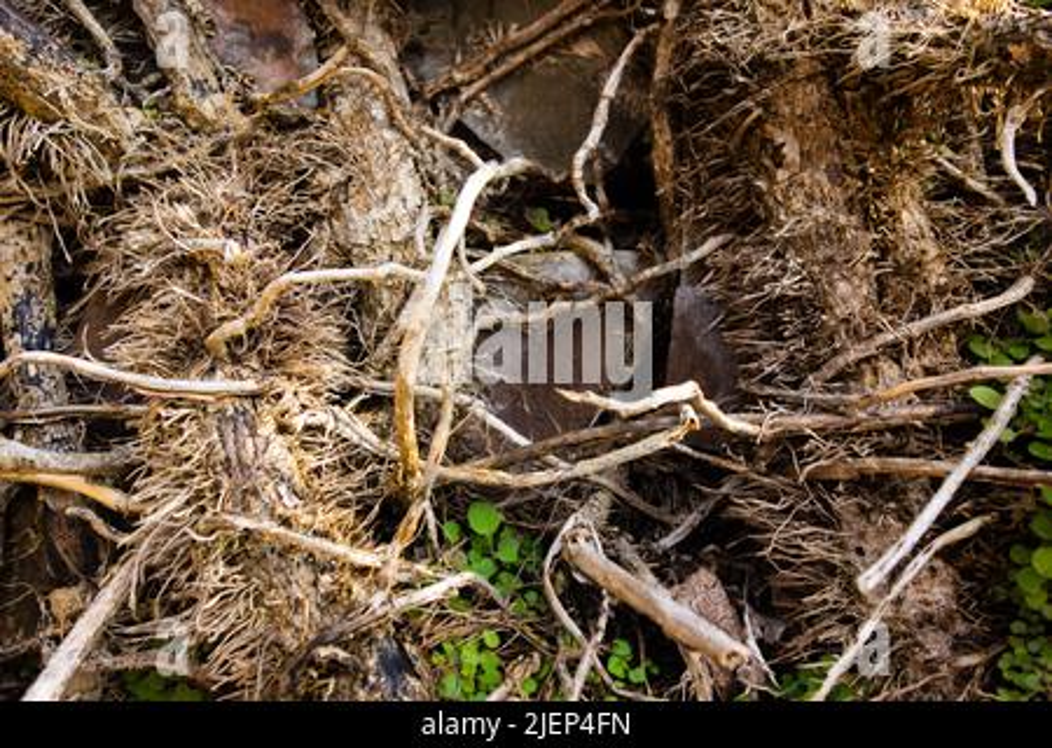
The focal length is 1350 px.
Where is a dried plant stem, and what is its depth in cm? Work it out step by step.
Location: (426, 309)
Opposite edges: (403, 480), (482, 167)
Span in pixels = √((482 − 403)² + (480 − 167)²) = 323 px
Actual span ≈ 15.0 cm
Depth = focal length × actual span / span in pixels = 1350 × 15.0 / 323 = 62.7 cm
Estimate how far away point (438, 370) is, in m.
0.74
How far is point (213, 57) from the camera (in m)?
0.76
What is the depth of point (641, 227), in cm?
82.4
